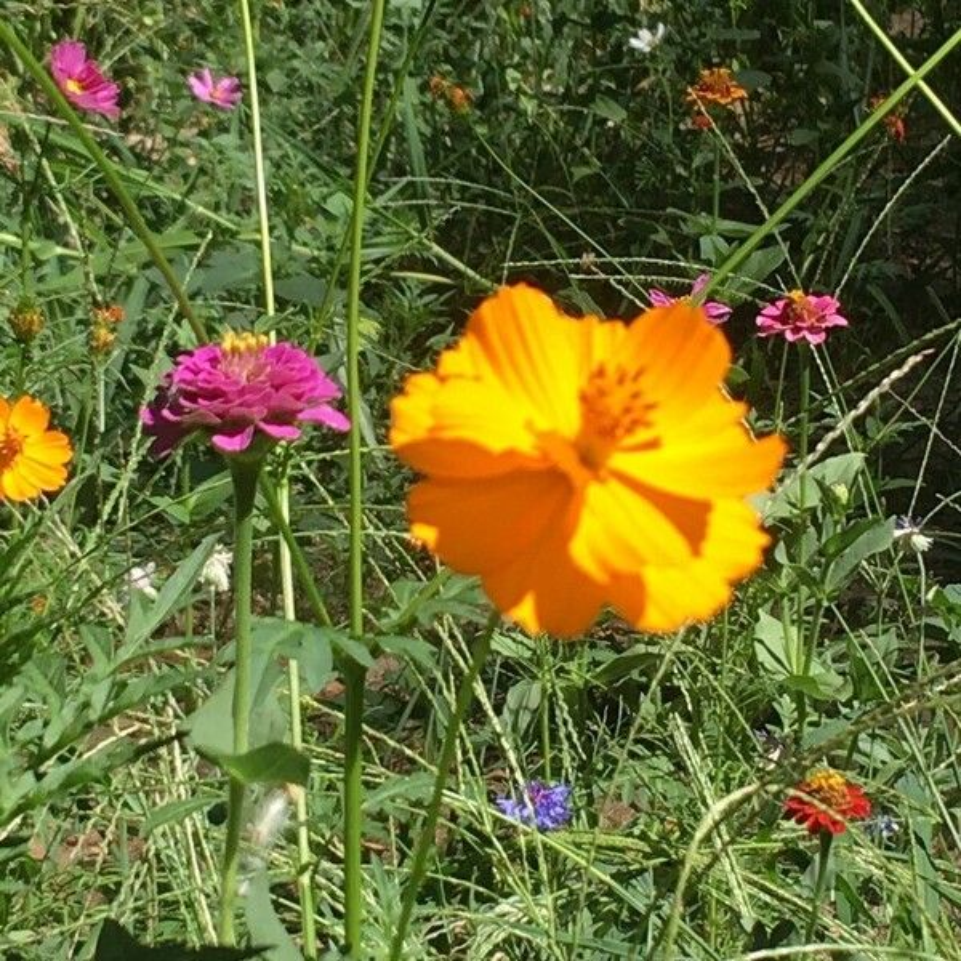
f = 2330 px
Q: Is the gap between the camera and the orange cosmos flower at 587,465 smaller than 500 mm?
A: yes
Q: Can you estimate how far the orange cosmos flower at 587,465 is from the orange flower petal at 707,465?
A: Around 19 mm, point to point.
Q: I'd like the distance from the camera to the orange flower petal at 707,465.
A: The depth is 357 mm.
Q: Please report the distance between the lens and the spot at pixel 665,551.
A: That's 342 mm.
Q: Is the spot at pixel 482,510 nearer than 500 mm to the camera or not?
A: yes
